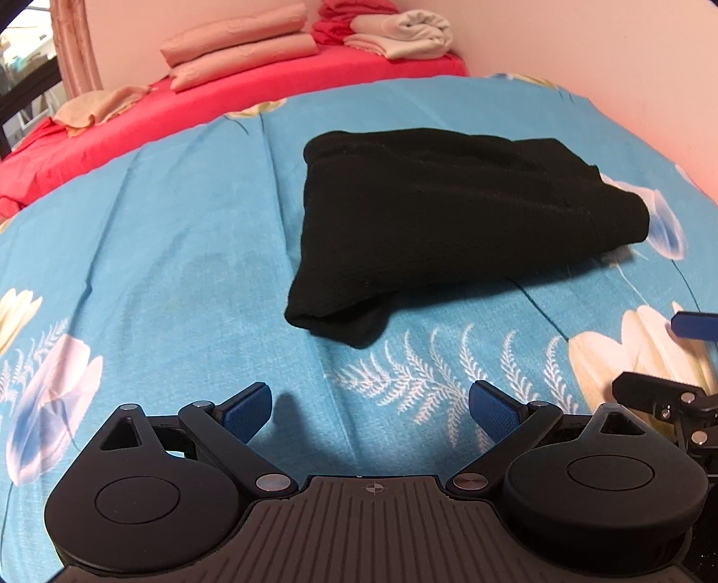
Checking the black pants located at (431, 228) against the blue floral bedsheet located at (157, 251), the farther from the camera turns out to be the blue floral bedsheet.
The distance from the camera to point (262, 237) comes out to 261 mm.
From the lens, point (603, 437) is about 65 mm away.
Point (552, 357) sits 174 mm from the camera.
The nearer to the camera, of point (170, 273) and point (632, 360), is point (632, 360).
